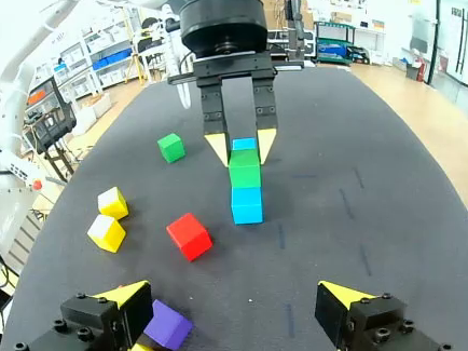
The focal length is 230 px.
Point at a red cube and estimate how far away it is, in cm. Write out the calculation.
Location: (188, 233)
Edge pixels: (178, 219), (202, 252)
Span in the image = sqrt((202 - 178)^2 + (252 - 219)^2) = 41 px
Physical span: about 4.1 cm
Distance = focal length * physical span / span in the image = 230 * 4.1 / 41 = 23.0 cm
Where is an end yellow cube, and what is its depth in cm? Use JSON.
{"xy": [111, 201], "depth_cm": 25.1}
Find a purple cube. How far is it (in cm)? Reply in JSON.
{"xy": [168, 328], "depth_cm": 15.0}
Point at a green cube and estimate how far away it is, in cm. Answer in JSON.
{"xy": [171, 147], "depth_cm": 32.3}
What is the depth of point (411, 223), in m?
0.216
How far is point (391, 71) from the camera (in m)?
2.913
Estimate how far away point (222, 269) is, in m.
0.214
